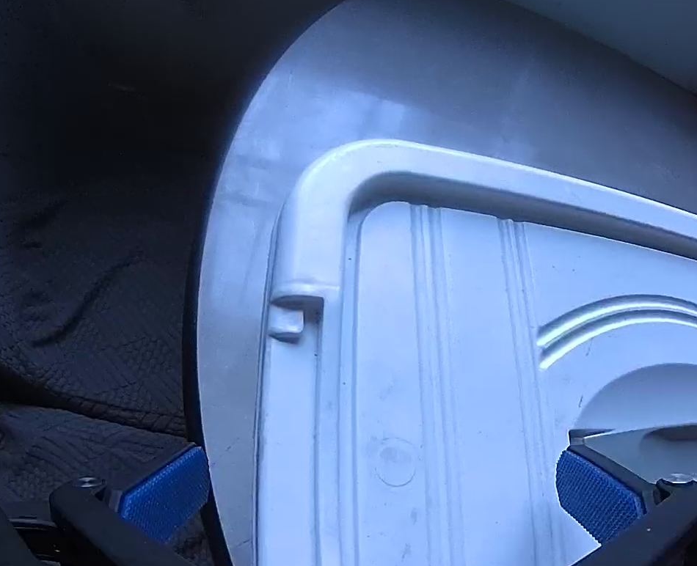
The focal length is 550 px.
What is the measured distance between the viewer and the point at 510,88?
0.56m

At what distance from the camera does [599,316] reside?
20.9cm

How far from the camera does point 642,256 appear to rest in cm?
23.1

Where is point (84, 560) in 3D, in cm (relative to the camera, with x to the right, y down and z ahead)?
(-4.6, 4.6, 7.8)

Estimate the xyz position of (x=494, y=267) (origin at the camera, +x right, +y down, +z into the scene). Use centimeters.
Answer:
(5.6, -0.6, 20.9)

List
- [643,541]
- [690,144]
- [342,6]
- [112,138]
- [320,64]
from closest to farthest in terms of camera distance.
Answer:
1. [643,541]
2. [320,64]
3. [342,6]
4. [690,144]
5. [112,138]

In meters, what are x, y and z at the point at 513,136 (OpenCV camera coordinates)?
(0.164, -0.149, 0.524)

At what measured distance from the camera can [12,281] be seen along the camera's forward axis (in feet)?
1.91

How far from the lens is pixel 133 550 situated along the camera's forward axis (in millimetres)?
73

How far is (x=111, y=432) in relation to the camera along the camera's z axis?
0.58 meters

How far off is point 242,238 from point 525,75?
0.41m

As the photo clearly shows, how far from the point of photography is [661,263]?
0.763 ft

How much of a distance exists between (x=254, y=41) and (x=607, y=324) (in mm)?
717

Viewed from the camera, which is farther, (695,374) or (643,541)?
(695,374)

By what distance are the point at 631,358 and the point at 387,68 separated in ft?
1.35

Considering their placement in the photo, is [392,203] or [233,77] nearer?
[392,203]

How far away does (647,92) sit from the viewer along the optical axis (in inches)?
26.56

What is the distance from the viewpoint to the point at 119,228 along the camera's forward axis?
0.70m

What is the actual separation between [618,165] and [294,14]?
481mm

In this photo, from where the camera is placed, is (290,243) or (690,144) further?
(690,144)

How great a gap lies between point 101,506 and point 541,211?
0.20 meters

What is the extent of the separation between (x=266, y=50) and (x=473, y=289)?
0.69 m

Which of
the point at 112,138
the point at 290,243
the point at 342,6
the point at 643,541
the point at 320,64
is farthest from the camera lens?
the point at 112,138
